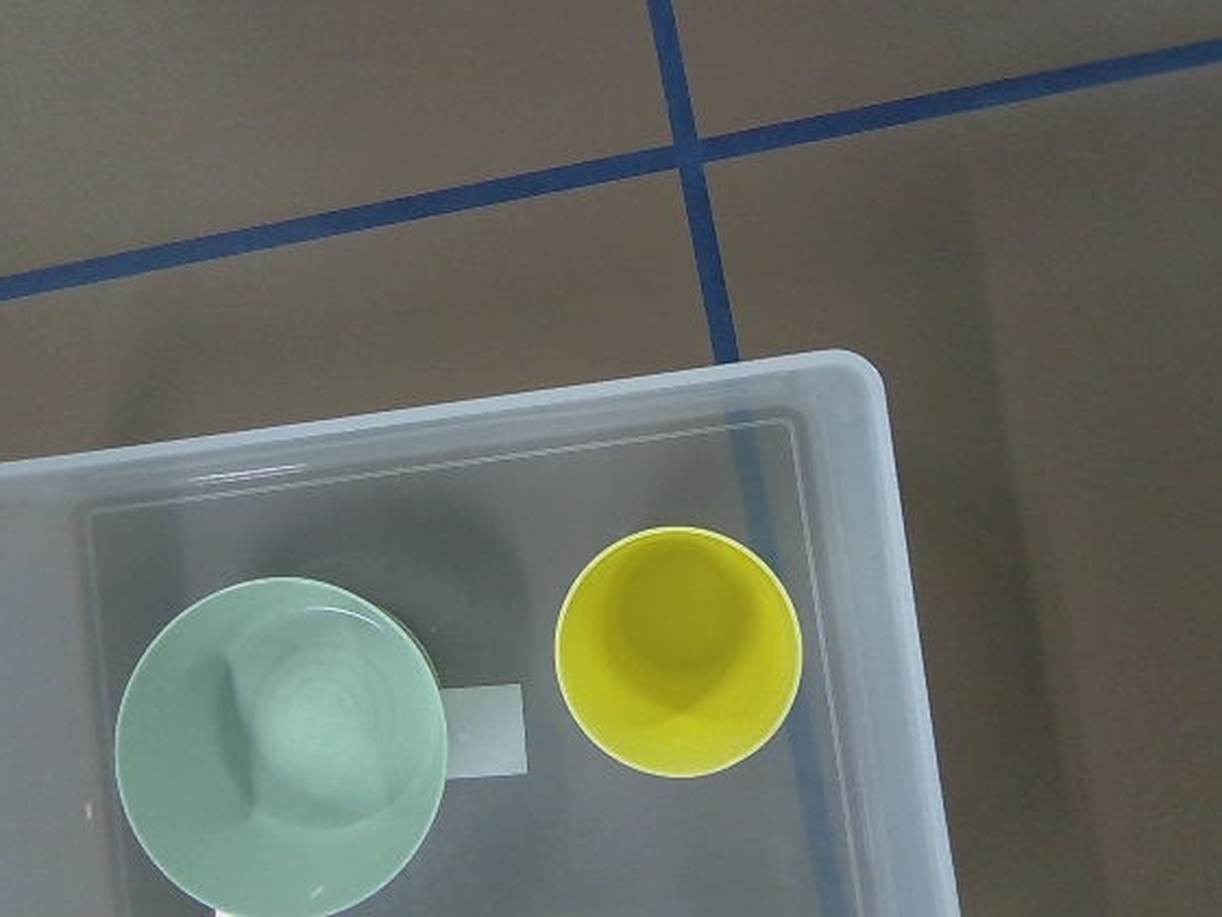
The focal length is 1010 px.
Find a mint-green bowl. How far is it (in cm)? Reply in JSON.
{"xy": [284, 772], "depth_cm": 39.0}
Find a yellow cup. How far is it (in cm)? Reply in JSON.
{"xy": [680, 650], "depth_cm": 38.7}
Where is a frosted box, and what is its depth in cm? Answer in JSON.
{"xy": [883, 593], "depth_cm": 31.7}
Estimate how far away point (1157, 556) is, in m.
0.39
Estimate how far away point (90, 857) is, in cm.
39.8
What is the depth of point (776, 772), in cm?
39.1
